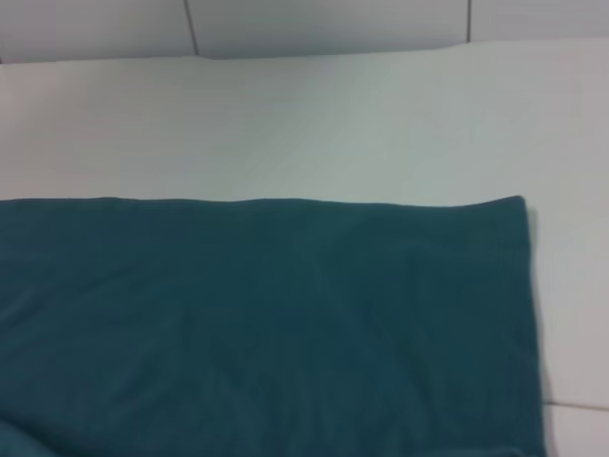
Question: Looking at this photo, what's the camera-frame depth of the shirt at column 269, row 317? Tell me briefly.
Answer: Roughly 37.6 cm from the viewpoint.

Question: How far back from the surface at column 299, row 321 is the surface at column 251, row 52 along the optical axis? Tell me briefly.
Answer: Approximately 49.5 cm.

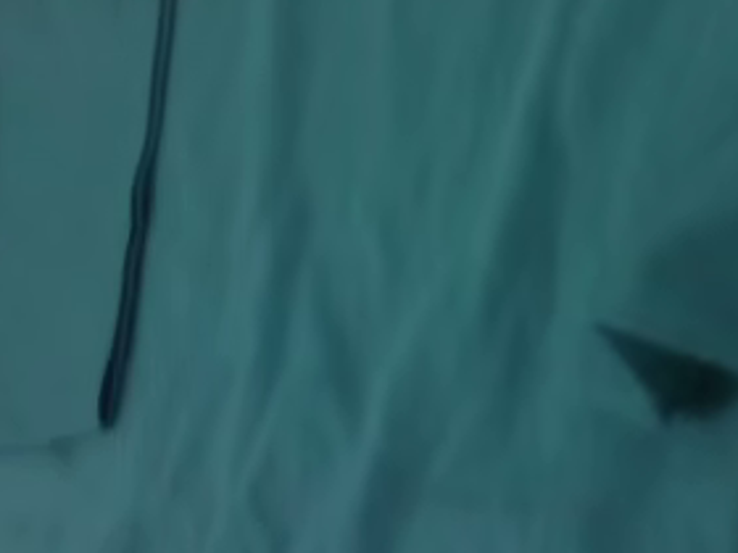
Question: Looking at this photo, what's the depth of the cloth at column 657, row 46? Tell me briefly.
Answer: Roughly 29.0 cm from the viewpoint.

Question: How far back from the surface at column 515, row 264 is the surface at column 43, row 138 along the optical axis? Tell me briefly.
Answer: Approximately 15.9 cm.

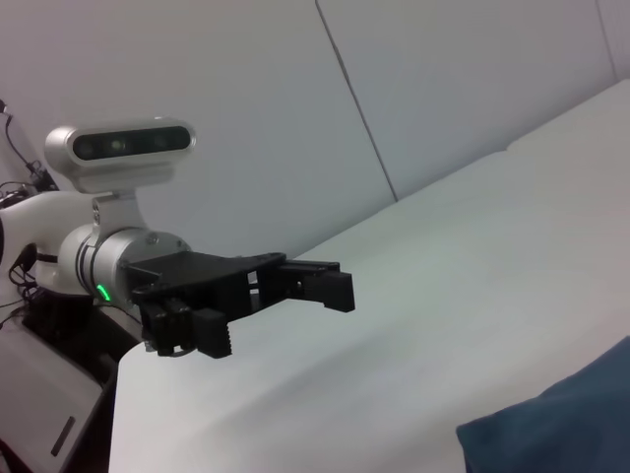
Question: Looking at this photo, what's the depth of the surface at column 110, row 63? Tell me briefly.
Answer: Roughly 73.1 cm from the viewpoint.

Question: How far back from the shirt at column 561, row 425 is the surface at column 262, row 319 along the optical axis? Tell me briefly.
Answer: Approximately 34.9 cm.

